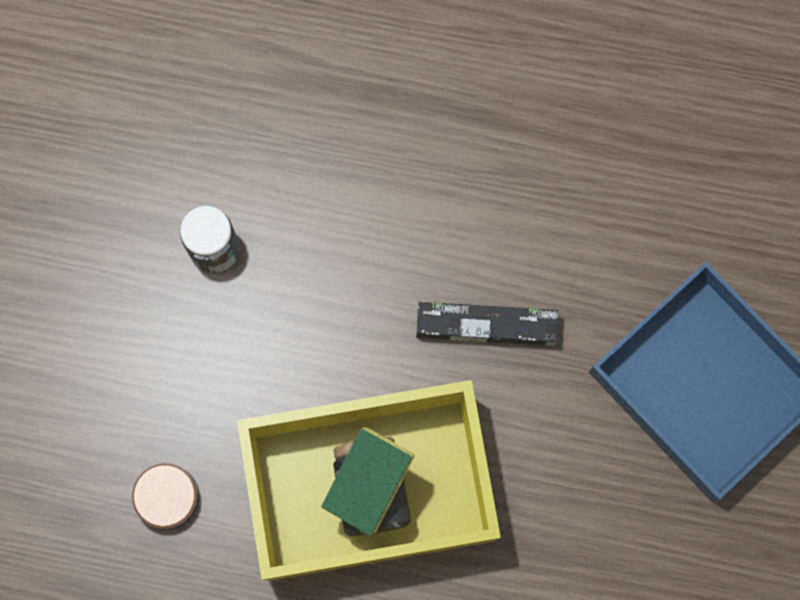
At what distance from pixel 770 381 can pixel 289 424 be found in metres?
0.648

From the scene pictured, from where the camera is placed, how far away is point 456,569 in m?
2.113

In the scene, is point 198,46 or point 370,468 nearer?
point 370,468

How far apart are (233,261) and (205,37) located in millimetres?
328

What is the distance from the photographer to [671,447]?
82.30 inches

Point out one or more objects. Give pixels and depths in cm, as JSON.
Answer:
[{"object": "bin", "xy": [706, 382], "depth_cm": 215.8}, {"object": "jar", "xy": [210, 239], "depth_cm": 207.4}]

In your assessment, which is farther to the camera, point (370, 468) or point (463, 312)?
point (463, 312)

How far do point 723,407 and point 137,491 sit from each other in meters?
0.783

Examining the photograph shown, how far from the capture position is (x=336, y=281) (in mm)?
2184

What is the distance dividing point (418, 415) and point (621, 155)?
1.500 ft

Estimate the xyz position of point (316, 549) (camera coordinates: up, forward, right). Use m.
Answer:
(-0.328, 2.113, -0.110)

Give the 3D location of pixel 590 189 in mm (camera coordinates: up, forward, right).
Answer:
(152, 2211, 262)

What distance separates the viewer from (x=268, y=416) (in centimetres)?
202.9

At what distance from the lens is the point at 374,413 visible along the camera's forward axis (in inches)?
82.80

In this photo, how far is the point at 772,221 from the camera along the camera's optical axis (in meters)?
2.204

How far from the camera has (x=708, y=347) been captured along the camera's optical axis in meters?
2.167

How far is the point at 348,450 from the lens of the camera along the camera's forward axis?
2.059 m
